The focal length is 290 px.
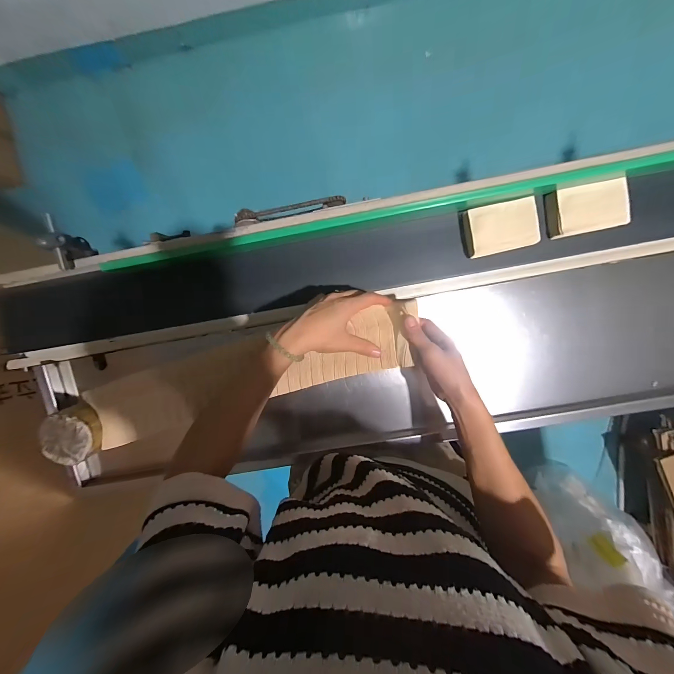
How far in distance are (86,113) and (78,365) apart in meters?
1.331

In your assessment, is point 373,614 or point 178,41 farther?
point 178,41

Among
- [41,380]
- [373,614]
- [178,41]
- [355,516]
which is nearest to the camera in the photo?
[373,614]

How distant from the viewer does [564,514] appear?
3.854 ft

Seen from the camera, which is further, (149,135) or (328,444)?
(149,135)

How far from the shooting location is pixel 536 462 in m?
1.281

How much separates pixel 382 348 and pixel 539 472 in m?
1.326

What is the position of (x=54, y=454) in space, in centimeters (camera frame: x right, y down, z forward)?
(-40.3, 16.8, 41.1)

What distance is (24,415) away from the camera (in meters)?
0.499

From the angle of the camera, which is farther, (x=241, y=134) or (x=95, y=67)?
(x=241, y=134)

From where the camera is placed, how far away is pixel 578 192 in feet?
1.392

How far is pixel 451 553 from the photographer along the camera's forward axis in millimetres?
244

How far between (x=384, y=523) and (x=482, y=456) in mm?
163

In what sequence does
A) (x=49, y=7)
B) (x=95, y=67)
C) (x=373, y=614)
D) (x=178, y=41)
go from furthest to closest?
(x=178, y=41), (x=95, y=67), (x=49, y=7), (x=373, y=614)

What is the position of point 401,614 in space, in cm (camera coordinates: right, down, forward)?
(4.6, 19.8, 20.5)

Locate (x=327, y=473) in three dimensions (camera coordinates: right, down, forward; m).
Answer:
(-0.014, 0.213, 0.447)

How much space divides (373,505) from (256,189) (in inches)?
69.65

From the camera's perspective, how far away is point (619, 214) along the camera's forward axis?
43.5 cm

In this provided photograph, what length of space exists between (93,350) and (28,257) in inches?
33.81

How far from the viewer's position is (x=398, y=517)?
289 mm

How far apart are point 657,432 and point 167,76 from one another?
2625 mm

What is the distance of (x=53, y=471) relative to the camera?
49.4cm

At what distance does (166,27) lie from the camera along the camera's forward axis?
1298 mm
